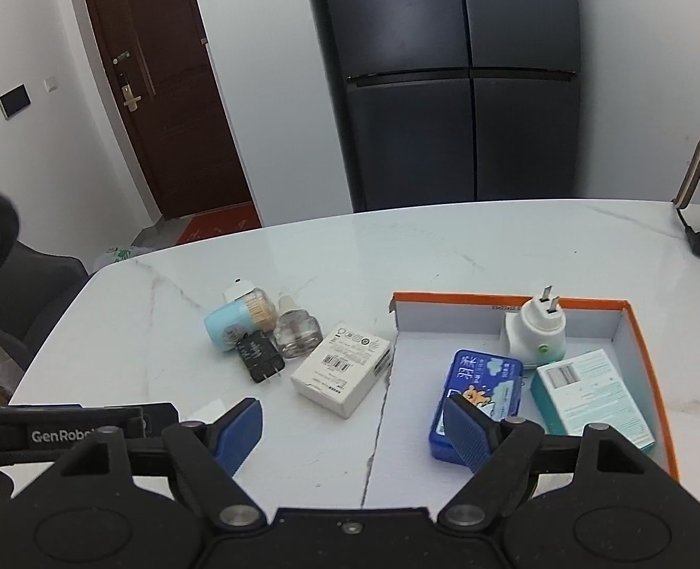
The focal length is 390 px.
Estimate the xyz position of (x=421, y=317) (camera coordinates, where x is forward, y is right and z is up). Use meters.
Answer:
(0.357, 0.067, -0.030)

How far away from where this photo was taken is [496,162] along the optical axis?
124.6 centimetres

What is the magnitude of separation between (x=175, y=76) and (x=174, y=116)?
0.25 m

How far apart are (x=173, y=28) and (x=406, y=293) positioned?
219.6 cm

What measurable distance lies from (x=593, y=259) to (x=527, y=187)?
100.6 cm

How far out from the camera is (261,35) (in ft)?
3.24

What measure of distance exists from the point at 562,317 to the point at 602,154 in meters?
1.18

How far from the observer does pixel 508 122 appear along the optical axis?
114.9 cm

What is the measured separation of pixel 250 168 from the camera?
1273 mm

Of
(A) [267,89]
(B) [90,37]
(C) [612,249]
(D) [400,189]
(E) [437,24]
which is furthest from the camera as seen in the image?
(B) [90,37]

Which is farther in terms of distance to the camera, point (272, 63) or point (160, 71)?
point (160, 71)

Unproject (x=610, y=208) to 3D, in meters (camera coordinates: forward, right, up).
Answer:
(0.495, 0.401, 0.125)

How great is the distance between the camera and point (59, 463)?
0.194 feet

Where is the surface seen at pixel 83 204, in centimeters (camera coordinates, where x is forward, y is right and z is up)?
(175.7, -147.9, 47.5)

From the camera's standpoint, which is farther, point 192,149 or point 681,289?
point 192,149

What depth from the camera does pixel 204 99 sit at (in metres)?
1.92

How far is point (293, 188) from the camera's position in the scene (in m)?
1.32

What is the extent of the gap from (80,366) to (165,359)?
6.10 inches

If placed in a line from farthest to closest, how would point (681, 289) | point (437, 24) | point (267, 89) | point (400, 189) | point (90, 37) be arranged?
point (90, 37) > point (400, 189) > point (267, 89) > point (437, 24) > point (681, 289)

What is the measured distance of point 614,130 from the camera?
0.96 meters

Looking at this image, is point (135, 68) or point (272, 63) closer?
point (272, 63)

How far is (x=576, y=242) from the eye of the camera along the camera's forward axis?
0.45 metres

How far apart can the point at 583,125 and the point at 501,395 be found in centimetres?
135.0
